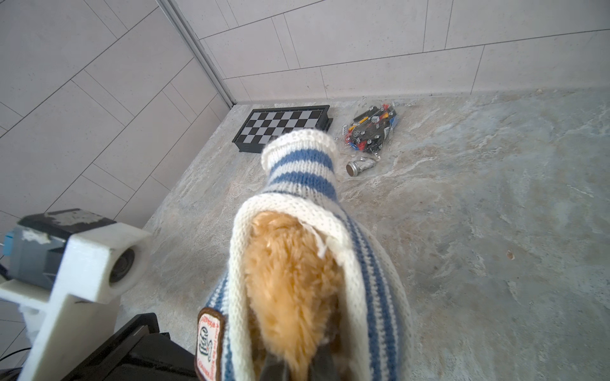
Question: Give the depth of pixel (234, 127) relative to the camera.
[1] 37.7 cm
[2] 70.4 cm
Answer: [2]

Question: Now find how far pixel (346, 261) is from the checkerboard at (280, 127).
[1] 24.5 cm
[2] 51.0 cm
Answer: [2]

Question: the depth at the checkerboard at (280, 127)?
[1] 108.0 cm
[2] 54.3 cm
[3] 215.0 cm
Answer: [2]

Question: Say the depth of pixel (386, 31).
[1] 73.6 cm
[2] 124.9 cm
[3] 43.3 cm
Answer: [3]

